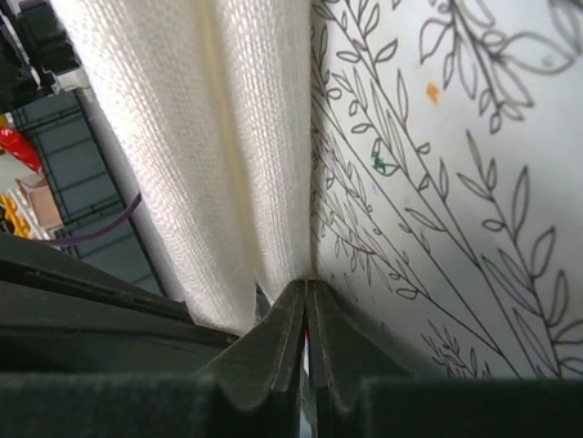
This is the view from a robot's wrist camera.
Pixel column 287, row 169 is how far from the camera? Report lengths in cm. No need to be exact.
about 10 centimeters
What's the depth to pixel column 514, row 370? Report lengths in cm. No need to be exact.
about 7 centimeters
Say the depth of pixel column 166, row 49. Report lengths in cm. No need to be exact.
about 8 centimeters
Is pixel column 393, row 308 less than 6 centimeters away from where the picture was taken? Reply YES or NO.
NO
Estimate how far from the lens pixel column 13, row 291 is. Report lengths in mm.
about 133 millimeters
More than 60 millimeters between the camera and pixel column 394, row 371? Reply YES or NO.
YES
